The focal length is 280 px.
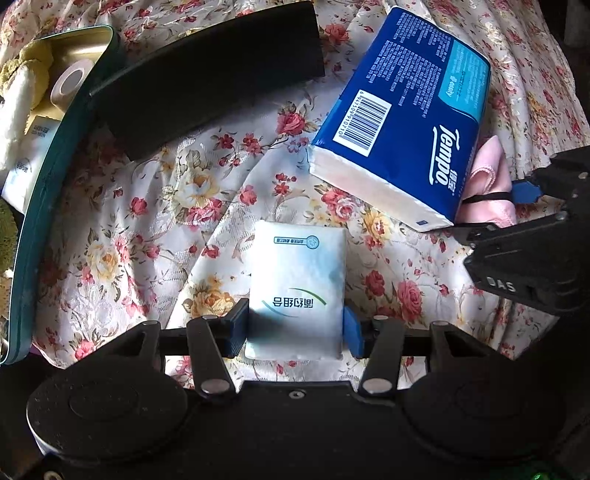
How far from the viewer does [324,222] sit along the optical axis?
0.18m

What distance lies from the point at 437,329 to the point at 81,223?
224 millimetres

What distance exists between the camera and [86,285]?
0.15 meters

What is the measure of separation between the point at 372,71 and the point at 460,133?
6.7 cm

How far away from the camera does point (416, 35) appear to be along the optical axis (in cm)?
14.6

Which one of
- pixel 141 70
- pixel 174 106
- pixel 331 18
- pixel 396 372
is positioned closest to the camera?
pixel 396 372

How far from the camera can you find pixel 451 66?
0.478 feet

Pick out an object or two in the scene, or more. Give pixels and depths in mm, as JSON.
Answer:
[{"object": "white packet", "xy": [296, 295], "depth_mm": 136}]

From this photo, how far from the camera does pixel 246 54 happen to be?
0.15 m

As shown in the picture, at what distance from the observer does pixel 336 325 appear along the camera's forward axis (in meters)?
0.13

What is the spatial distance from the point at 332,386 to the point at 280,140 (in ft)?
0.57

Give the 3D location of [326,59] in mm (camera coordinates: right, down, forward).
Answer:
(24, -157, 199)

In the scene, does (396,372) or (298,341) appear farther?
(298,341)

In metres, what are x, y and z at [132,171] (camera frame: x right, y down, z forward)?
(-0.121, -0.051, 0.171)

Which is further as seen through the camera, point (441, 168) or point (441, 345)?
point (441, 168)

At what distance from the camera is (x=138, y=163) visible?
17.3cm

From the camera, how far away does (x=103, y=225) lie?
0.518 ft

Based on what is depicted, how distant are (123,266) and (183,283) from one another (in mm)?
44
